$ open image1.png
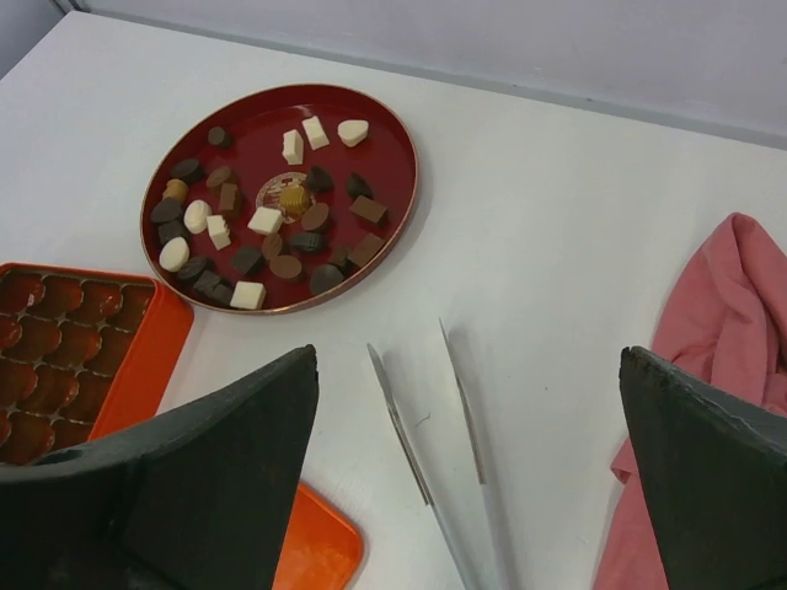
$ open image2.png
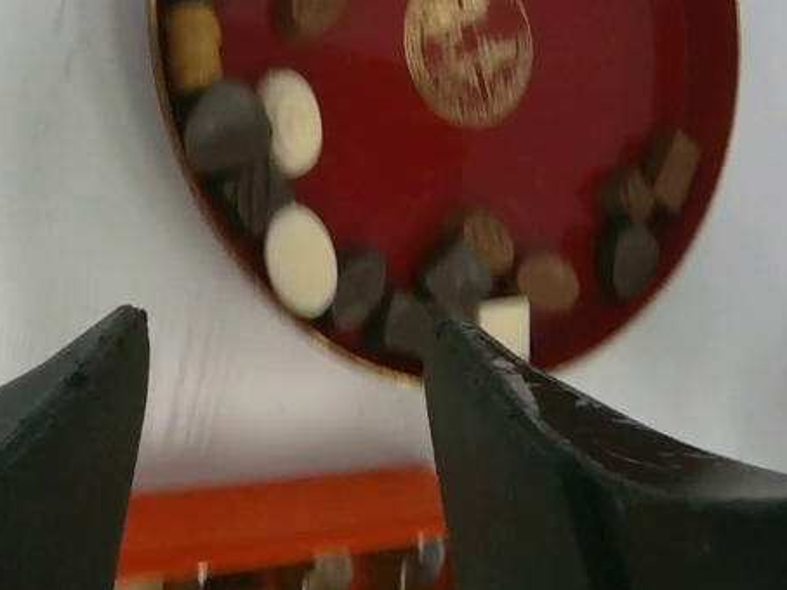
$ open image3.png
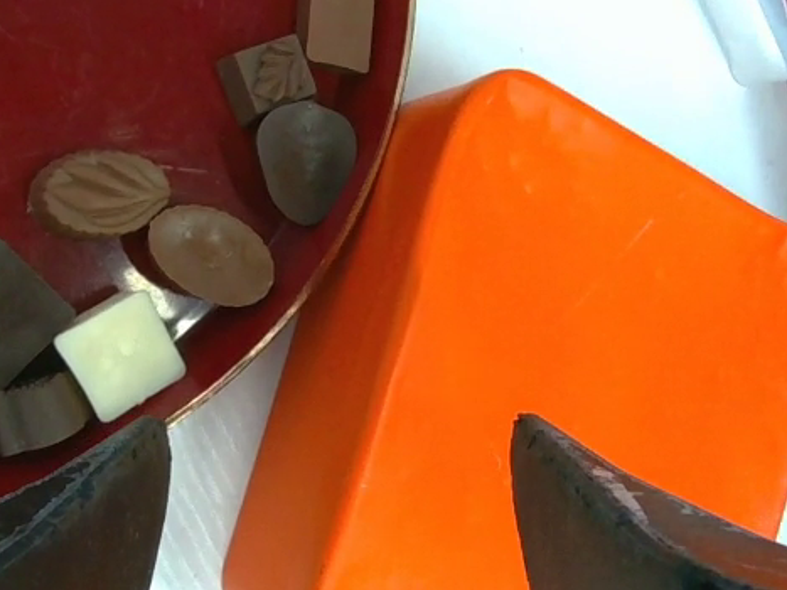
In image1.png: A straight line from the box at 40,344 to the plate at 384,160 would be fifteen inches long.
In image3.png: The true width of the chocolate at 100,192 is one inch.
